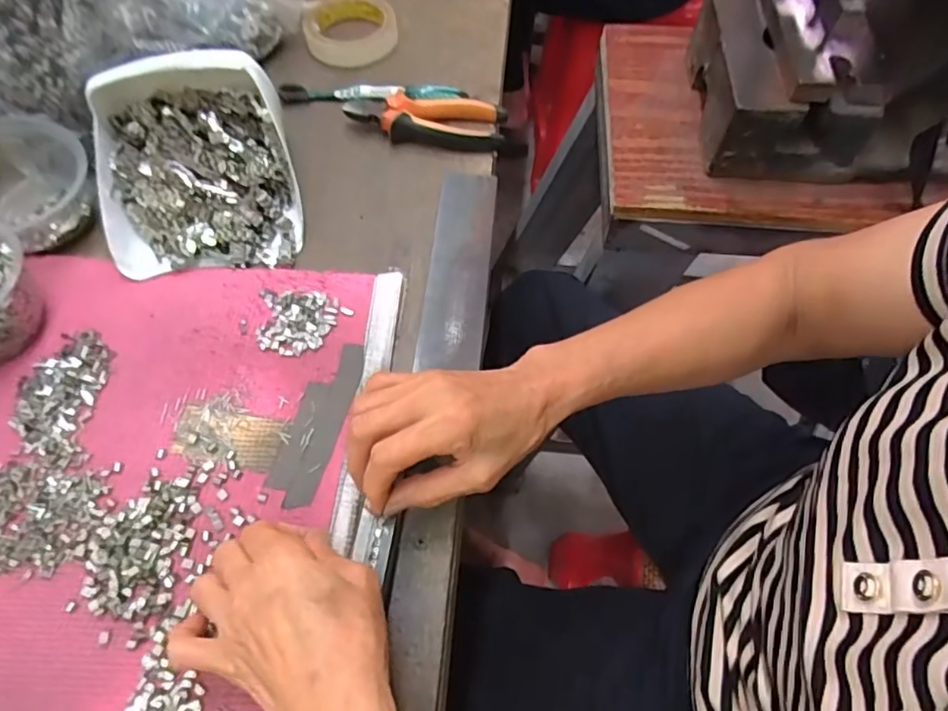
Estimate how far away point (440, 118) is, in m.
0.528
